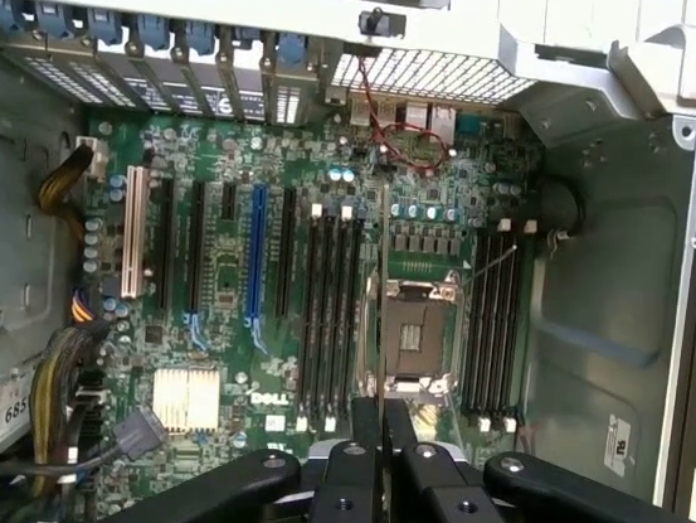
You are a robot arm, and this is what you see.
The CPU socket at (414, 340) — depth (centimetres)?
37.2 cm
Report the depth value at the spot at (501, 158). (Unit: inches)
14.7 in
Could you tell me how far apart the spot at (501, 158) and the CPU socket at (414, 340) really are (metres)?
0.151 m
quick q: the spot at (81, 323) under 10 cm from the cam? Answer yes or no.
no
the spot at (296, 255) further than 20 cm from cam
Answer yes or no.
yes
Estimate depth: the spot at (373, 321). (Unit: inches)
14.4 in
